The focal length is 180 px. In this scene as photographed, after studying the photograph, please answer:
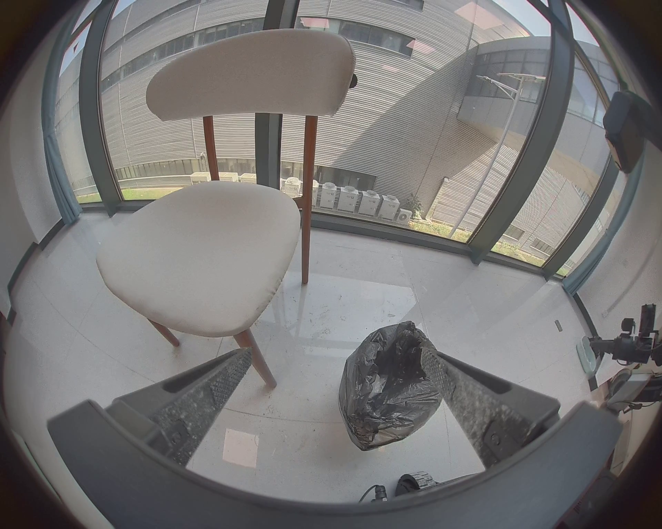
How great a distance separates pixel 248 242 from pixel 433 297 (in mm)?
903

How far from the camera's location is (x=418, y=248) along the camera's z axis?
1112mm

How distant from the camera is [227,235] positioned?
9.93 inches

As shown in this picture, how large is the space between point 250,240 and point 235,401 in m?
0.49

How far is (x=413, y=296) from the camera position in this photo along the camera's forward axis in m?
0.82

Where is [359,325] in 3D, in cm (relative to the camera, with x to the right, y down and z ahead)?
(11.3, 23.9, 67.5)

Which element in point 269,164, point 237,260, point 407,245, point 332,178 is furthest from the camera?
point 407,245

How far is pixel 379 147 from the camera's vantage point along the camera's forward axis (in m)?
0.80

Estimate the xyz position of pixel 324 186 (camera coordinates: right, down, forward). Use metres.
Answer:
(-0.032, -0.433, 0.956)

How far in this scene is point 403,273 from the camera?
36.27 inches

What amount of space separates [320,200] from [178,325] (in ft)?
3.18

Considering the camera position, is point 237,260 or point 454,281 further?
point 454,281

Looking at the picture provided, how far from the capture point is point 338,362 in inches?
21.98

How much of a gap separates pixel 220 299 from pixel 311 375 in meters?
0.46

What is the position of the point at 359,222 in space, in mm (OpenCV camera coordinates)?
(179, -254, 1072)

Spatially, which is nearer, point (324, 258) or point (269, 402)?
point (269, 402)

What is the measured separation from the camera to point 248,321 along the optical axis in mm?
189

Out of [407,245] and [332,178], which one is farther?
[407,245]

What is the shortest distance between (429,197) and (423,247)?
1.096 feet

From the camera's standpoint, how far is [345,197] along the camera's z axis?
39.20 inches

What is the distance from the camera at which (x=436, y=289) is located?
881 millimetres

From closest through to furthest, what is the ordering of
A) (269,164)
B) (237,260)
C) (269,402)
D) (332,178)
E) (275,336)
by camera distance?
1. (237,260)
2. (269,402)
3. (275,336)
4. (269,164)
5. (332,178)

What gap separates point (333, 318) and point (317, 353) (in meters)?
0.15
